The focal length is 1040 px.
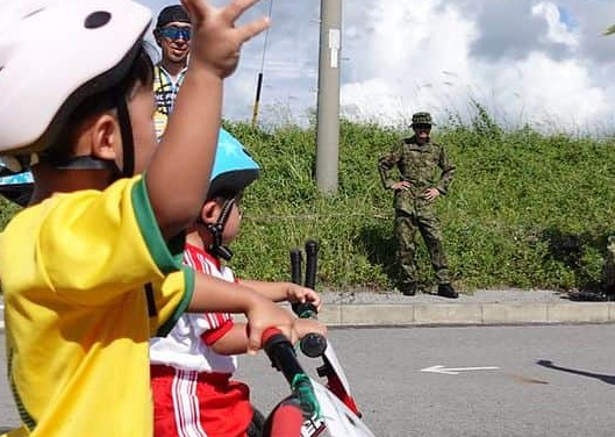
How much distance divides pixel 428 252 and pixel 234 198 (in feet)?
31.0

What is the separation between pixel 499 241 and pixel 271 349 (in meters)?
11.8

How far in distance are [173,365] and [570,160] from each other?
1691cm

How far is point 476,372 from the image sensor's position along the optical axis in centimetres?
760

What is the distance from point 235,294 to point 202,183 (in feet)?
1.88

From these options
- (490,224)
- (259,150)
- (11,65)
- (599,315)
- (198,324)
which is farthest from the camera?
(259,150)

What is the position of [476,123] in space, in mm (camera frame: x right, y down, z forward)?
(3138, -1754, 19590)

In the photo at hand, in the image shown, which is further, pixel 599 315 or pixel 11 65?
pixel 599 315

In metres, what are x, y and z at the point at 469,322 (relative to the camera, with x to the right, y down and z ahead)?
(1.68, 1.08, 10.78)

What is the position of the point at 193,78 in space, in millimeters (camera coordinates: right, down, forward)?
(-159, -195, 1478)

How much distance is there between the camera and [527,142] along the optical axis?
19308 mm

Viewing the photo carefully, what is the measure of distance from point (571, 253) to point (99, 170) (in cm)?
1261

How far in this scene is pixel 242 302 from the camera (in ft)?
6.52

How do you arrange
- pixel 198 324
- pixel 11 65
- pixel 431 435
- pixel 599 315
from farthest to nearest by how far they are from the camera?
1. pixel 599 315
2. pixel 431 435
3. pixel 198 324
4. pixel 11 65

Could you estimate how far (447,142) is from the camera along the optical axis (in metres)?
18.8

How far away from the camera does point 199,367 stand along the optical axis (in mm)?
2966

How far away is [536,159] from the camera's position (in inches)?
735

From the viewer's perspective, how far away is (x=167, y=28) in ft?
20.9

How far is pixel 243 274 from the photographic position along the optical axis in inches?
480

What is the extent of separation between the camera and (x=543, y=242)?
13.8 meters

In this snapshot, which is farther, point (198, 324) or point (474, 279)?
point (474, 279)

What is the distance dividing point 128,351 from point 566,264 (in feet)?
40.7

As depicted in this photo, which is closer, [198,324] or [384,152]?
[198,324]
